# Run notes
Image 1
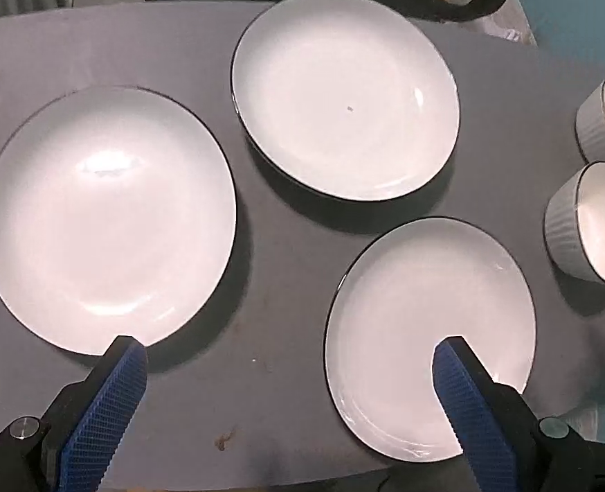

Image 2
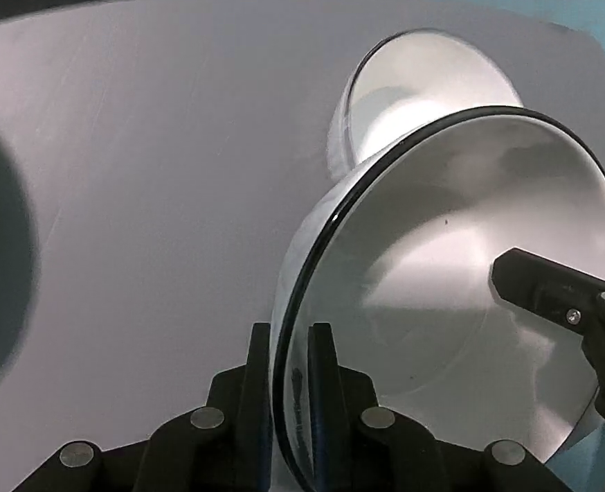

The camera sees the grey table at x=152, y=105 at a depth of 0.20m.
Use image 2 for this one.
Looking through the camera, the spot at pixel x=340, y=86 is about 0.23m away.
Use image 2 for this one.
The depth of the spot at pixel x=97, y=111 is 0.19m.
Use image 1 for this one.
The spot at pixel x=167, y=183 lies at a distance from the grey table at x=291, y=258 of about 0.09m.
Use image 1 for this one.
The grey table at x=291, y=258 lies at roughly 0.26m from the camera.
